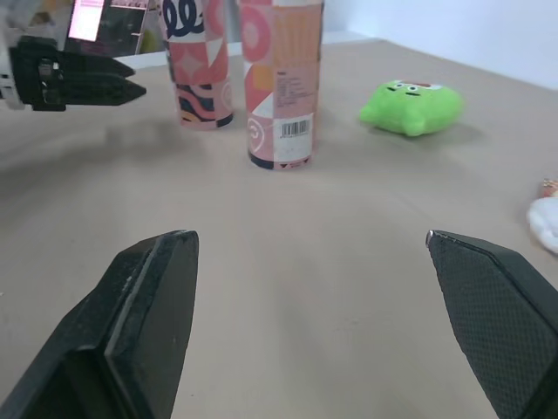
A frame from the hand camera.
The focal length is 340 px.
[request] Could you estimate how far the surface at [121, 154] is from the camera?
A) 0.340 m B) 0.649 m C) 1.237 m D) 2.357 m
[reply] A
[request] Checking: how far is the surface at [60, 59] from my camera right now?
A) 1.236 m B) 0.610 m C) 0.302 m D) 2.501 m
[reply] C
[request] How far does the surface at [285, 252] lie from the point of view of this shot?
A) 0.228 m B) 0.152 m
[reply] A
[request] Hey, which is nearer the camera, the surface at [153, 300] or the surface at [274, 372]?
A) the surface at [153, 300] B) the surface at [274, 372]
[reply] A
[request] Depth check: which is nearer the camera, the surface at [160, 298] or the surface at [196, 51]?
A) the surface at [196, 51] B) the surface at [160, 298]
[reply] B
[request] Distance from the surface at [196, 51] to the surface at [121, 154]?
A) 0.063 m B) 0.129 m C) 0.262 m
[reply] B
